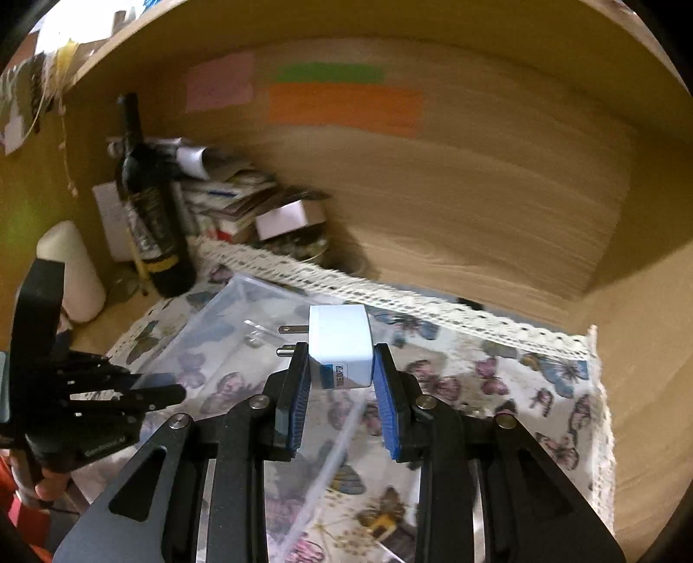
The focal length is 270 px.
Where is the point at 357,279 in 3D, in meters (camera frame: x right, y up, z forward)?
(0.020, 0.010, 0.323)

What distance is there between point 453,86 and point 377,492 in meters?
0.41

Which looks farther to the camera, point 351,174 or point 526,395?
point 351,174

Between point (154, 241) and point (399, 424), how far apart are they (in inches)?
13.41

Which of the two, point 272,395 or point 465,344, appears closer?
point 272,395

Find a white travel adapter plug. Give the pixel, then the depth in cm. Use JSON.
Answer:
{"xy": [339, 342], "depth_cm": 11.6}

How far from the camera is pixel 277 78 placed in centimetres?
27.6

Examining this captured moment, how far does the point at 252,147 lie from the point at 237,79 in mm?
118

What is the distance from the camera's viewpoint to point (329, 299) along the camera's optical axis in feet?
1.10

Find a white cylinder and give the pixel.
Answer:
(74, 269)

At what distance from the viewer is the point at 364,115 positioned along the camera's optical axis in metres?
0.28

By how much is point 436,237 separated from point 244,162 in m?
0.31

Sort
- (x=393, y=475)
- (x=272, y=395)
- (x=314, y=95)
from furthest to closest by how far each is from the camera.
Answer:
(x=314, y=95) > (x=393, y=475) > (x=272, y=395)

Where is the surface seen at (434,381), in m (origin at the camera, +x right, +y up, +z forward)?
(0.099, -0.099, 0.257)

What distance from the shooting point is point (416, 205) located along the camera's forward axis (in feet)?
1.09

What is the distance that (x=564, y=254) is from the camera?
27.9 centimetres

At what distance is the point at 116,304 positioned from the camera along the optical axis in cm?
31.6

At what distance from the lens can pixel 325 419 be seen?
0.733 feet

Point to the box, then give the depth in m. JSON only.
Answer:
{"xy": [225, 328], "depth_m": 0.292}

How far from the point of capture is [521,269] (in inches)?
12.71
